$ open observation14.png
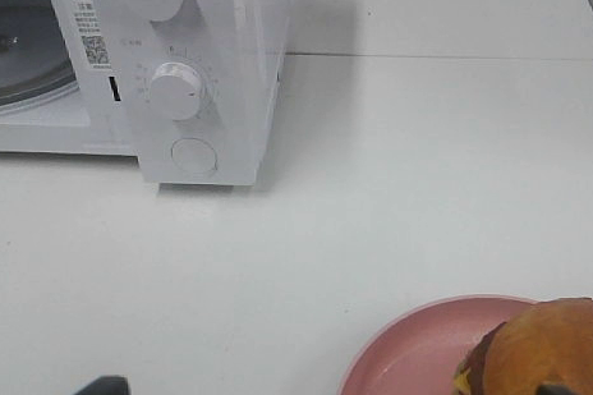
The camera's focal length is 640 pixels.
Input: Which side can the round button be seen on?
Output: left
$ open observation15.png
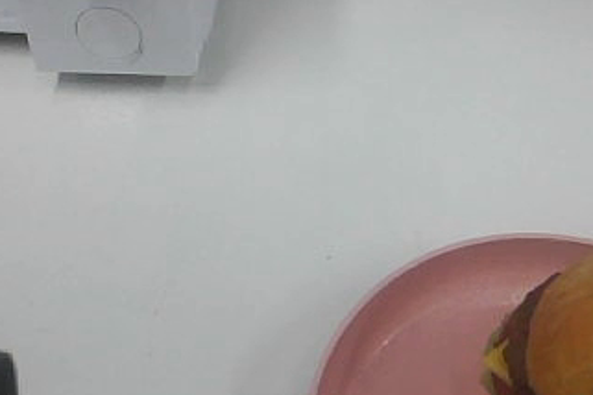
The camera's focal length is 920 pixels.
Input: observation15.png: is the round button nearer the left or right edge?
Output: left
